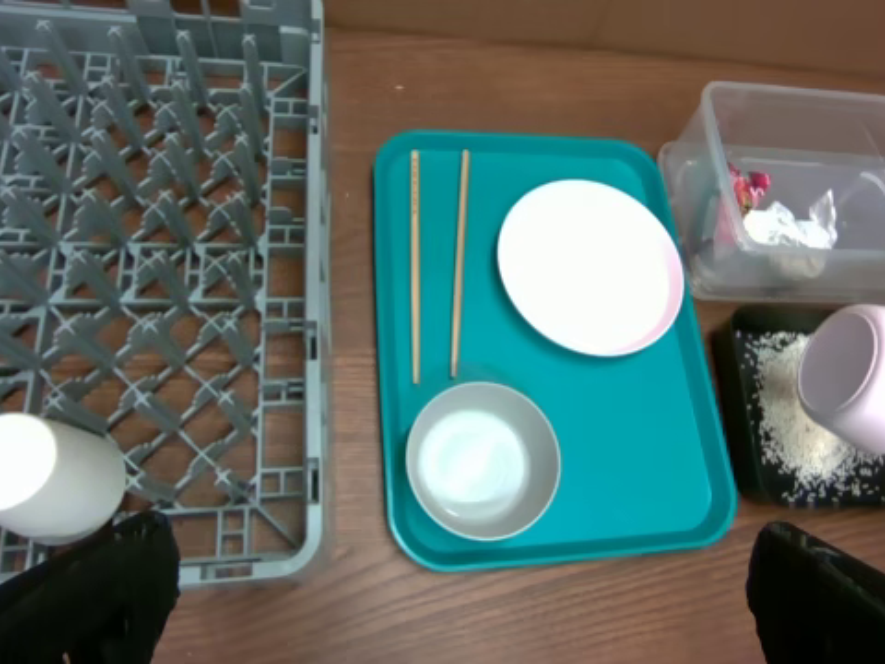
the white cup seen at <32, 471> offset from gripper (L/R): 9.6 inches left
fingertip advance needed to reach the white cup seen at <32, 471>: 7.7 inches
